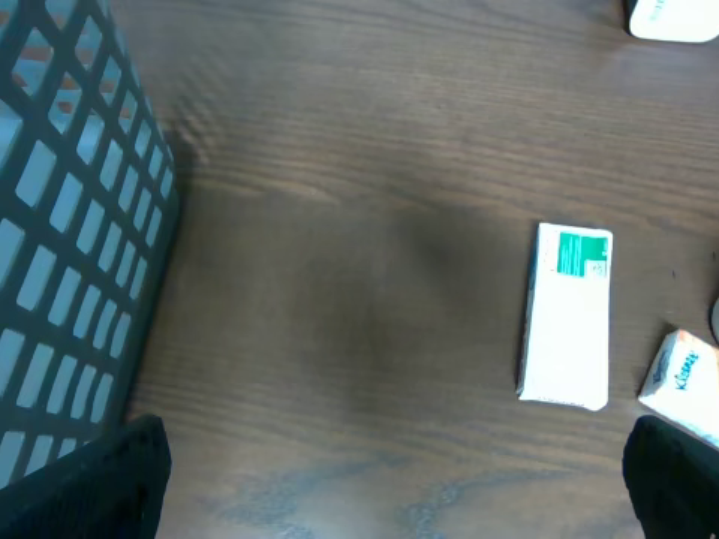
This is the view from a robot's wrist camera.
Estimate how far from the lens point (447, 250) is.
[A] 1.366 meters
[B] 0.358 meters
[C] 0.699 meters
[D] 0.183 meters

B

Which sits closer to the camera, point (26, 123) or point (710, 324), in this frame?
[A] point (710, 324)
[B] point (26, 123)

B

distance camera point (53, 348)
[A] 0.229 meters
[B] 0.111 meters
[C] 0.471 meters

A

